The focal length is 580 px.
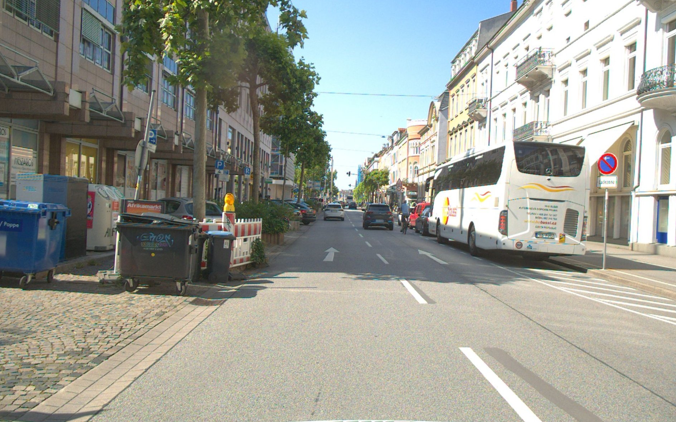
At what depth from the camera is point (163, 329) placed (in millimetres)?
7007

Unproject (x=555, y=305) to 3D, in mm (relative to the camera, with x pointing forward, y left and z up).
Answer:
(9295, -3506, -1454)

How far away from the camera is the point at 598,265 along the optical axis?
55.9ft

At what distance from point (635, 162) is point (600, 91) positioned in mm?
5201

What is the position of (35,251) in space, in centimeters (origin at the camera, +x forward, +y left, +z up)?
(900, 469, -59)

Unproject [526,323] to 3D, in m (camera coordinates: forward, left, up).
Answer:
(7.57, -2.48, -1.42)

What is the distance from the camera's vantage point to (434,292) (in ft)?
33.6

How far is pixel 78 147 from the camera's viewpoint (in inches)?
1037

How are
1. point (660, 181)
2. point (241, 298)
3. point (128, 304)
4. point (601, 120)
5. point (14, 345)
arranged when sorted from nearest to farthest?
point (14, 345) < point (128, 304) < point (241, 298) < point (660, 181) < point (601, 120)

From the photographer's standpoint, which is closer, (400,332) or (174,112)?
(400,332)

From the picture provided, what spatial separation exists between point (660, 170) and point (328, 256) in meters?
14.5

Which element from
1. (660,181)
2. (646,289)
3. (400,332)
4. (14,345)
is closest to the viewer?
(14,345)

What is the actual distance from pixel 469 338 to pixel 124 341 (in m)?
3.97

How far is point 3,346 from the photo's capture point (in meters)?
5.88

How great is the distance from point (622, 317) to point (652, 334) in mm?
1163

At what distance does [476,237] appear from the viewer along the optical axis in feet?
62.2

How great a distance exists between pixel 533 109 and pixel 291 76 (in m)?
21.9

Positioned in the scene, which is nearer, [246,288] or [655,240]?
[246,288]

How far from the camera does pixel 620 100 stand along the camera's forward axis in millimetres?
25686

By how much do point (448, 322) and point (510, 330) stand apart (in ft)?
2.59

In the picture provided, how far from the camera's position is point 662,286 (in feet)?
41.9

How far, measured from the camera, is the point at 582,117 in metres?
29.7
